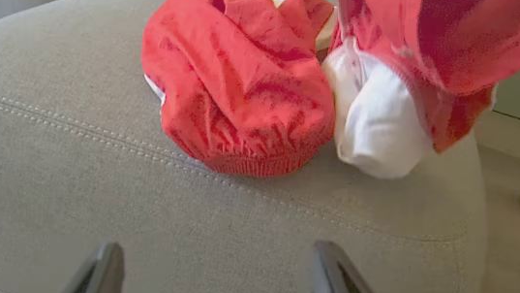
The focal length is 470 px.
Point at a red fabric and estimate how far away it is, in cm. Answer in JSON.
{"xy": [229, 59], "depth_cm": 35.7}
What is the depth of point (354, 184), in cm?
36.0
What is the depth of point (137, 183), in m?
0.378
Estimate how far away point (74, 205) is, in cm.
40.1
